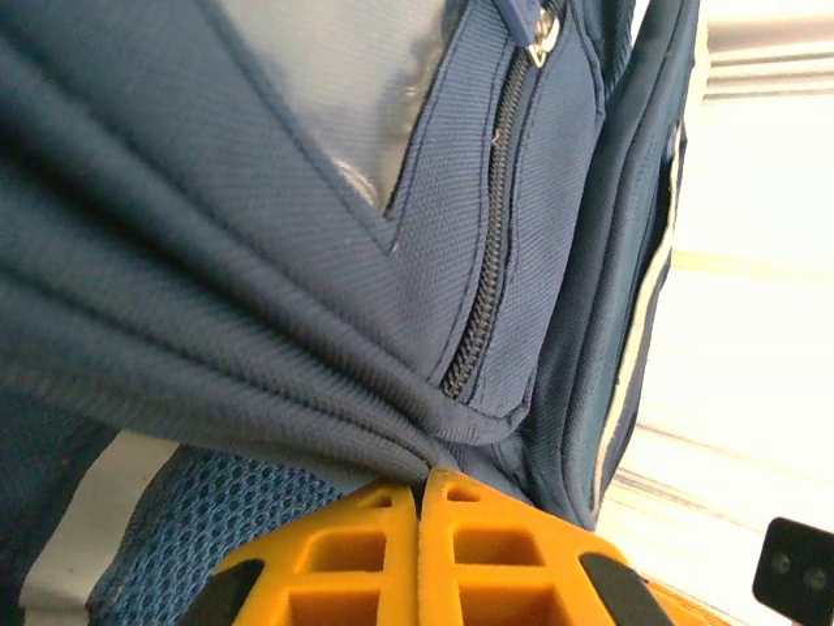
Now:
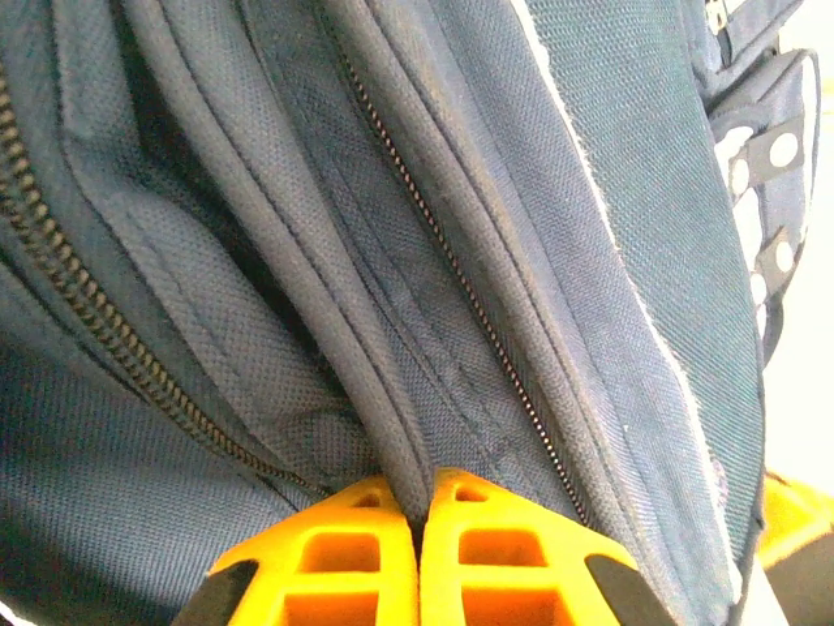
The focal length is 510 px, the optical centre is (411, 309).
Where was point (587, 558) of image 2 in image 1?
on the gripper
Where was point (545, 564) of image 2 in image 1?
on the gripper
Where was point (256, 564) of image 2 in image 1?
on the gripper
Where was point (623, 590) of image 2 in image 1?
on the gripper
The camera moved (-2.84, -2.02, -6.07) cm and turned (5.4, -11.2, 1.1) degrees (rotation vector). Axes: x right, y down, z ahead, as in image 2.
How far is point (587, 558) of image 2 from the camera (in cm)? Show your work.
In image 1: it moves with the camera, so can't triangulate
Depth ≈ 6.2 cm
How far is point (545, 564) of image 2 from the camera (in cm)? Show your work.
In image 1: it moves with the camera, so can't triangulate
Depth ≈ 6.2 cm
